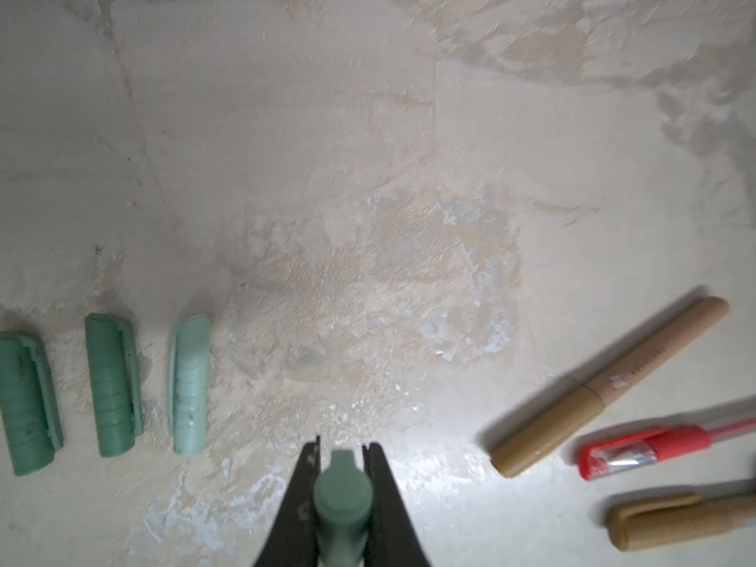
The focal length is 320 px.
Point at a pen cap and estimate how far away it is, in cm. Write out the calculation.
Location: (110, 349)
Opposite edges: (107, 315), (123, 452)
Span in the image = sqrt((123 - 107)^2 + (452 - 315)^2) = 138 px
Real span: about 5.7 cm
Depth = focal length * real span / span in the image = 320 * 5.7 / 138 = 13.2 cm
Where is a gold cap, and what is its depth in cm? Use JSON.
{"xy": [674, 519], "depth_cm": 16.2}
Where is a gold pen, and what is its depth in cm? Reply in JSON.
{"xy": [542, 435], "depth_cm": 15.4}
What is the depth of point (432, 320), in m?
0.159
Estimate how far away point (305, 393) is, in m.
0.156
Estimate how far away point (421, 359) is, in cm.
15.9
